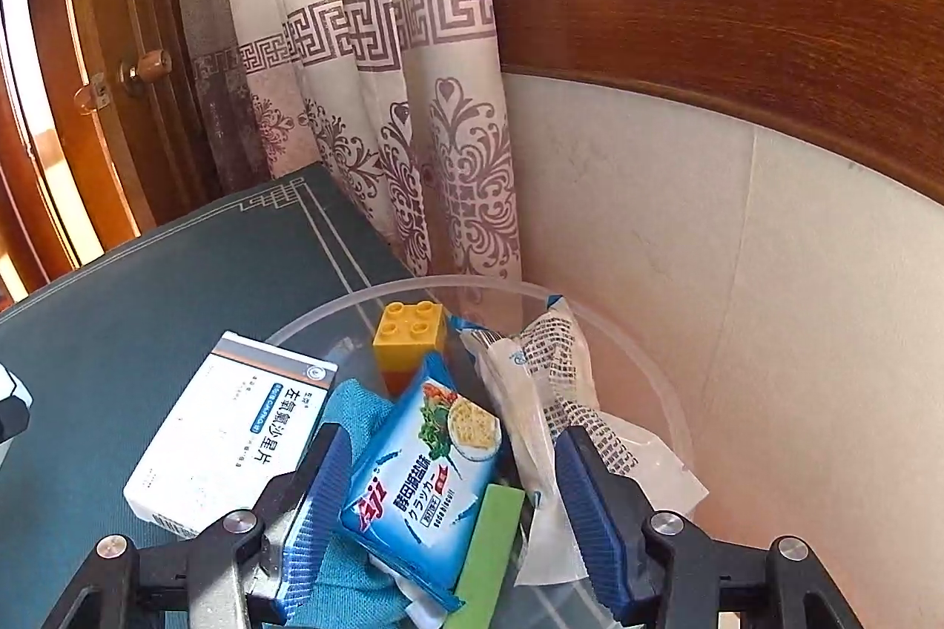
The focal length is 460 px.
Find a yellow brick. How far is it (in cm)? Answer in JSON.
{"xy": [409, 331], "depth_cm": 22.6}
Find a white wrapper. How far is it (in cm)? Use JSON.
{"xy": [554, 376], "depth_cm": 18.7}
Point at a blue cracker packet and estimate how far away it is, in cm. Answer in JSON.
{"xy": [428, 480], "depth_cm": 15.5}
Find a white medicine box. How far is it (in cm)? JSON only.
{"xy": [228, 428], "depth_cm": 17.1}
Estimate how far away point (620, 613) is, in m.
0.062
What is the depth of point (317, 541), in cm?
8.2
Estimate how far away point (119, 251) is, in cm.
47.2
